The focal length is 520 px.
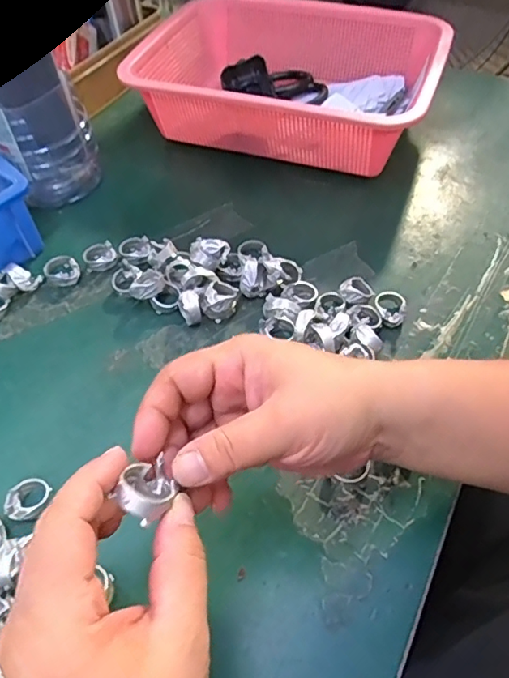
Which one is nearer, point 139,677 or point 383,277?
point 139,677

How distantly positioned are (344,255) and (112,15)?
1.392ft

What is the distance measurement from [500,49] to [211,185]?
42.3cm

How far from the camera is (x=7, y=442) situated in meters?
0.354

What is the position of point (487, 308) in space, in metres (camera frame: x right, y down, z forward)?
(0.182, -0.024, 0.402)

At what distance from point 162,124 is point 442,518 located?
446 mm

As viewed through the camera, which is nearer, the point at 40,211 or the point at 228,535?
the point at 228,535

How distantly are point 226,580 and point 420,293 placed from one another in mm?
258

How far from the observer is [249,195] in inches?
19.85

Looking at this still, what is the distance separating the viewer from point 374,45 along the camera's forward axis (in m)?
0.559

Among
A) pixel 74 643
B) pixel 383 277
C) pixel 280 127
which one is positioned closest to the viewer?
pixel 74 643

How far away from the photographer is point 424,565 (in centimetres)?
29.6

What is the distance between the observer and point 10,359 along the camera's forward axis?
0.397 m

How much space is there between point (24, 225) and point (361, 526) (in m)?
0.357

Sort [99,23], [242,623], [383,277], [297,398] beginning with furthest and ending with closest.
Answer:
[99,23], [383,277], [242,623], [297,398]

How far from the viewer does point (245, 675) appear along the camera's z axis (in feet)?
0.881

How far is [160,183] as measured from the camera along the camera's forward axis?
0.526m

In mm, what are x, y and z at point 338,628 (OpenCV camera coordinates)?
(45, 154, 278)

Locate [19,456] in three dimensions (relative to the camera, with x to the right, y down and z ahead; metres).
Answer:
(-0.157, 0.078, 0.346)

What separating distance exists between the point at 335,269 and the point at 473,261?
11.7cm

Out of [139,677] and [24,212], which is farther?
[24,212]

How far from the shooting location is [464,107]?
566 millimetres

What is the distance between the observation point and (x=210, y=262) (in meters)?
0.417
